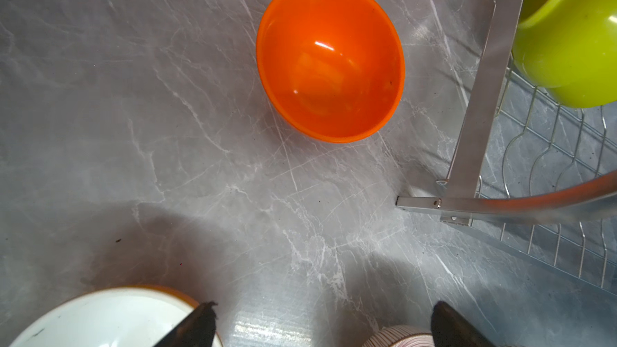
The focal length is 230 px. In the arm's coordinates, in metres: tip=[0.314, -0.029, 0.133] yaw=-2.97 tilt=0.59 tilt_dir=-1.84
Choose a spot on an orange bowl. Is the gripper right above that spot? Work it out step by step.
Orange bowl: pixel (328, 60)
Where the gripper would land: (289, 251)
Offset right in the image: about 0.030 m
Offset up in the image: about 0.154 m
Image right, in the arm's axes = (cos(yaw), sin(yaw)) = (cos(-2.97), sin(-2.97)) = (-0.985, -0.171)
Image up, in the arm's axes = (-sin(yaw), cos(yaw)) = (0.171, -0.985)
Move = offset right * image right + offset up * image up = 0.030 * (-0.985, -0.171) + 0.154 * (0.171, -0.985) = (-0.003, -0.157) m
New position = tip + move = (0.314, -0.029) + (-0.003, -0.157) = (0.311, -0.186) m
Distance to move = sqrt((-0.003)^2 + (-0.157)^2) = 0.157 m
Lined up (within 0.02 m)? 0.157 >= 0.02, so no
